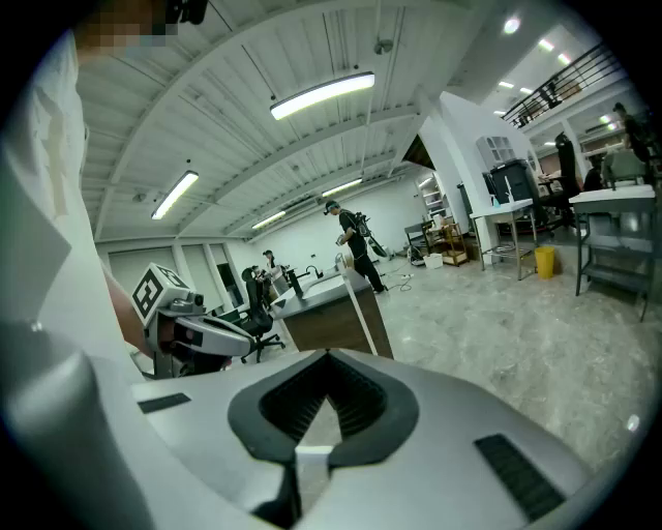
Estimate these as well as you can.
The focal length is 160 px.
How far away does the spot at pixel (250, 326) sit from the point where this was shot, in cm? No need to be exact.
169 centimetres
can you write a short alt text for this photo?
a fisheye view past a gripper's jaws into a bright workshop with desks, people and a ribbed white ceiling.
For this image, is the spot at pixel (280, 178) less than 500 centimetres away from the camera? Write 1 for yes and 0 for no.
1
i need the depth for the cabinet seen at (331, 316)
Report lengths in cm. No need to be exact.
73 centimetres
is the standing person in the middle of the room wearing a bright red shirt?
no, it's dark
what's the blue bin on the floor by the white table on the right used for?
the bin by that table is actually yellow, not blue, and it looks like a trash bin.
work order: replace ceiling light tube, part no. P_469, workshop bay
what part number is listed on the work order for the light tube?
the work order lists part number P_469.
